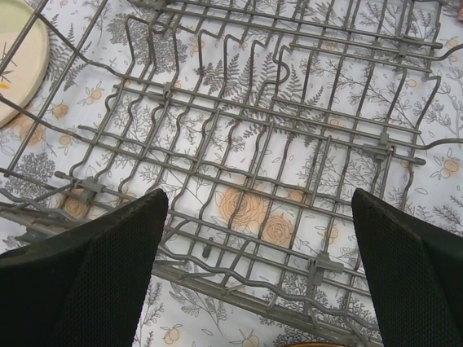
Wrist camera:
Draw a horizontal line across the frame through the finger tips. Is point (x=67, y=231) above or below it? below
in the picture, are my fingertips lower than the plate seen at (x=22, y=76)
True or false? true
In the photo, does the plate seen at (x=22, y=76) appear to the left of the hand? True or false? true
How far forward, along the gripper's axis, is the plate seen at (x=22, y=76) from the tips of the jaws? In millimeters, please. 227
